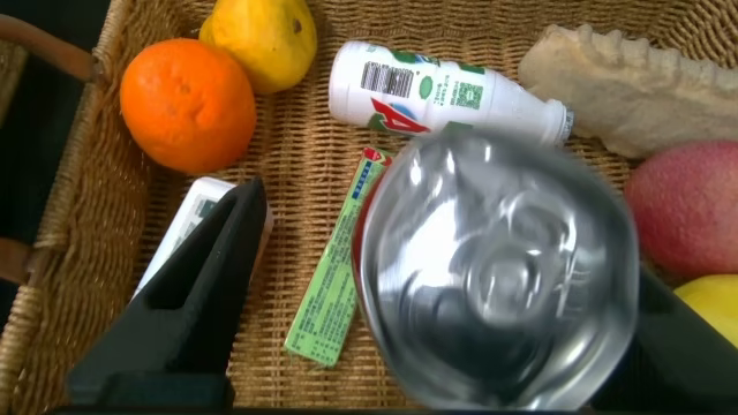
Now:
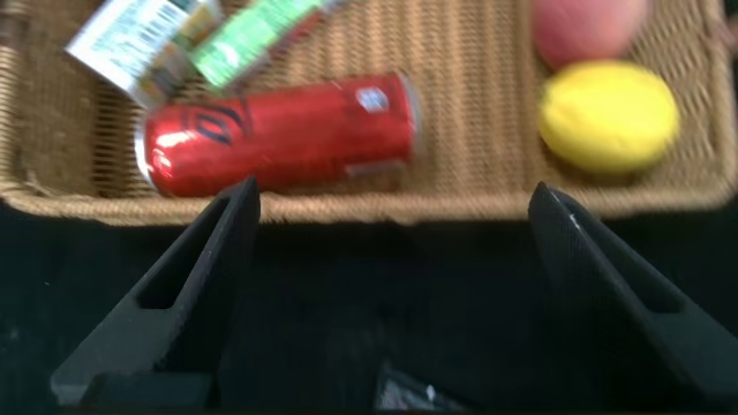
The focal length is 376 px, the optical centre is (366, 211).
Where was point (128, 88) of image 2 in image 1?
hidden
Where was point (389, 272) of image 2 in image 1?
out of view
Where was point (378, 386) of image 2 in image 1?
out of view
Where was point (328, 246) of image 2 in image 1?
out of view
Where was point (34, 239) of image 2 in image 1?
out of view
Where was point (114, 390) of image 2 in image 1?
on the gripper
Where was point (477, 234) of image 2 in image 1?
out of view
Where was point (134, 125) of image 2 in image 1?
hidden
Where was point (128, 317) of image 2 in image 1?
on the gripper
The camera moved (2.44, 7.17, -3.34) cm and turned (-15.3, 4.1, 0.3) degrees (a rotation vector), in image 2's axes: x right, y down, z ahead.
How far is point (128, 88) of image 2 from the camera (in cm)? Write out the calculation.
Match in image 1: hidden, so can't triangulate
Depth ≈ 20.7 cm
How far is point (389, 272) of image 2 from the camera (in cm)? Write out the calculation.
Match in image 1: out of view, so can't triangulate
Depth ≈ 25.6 cm
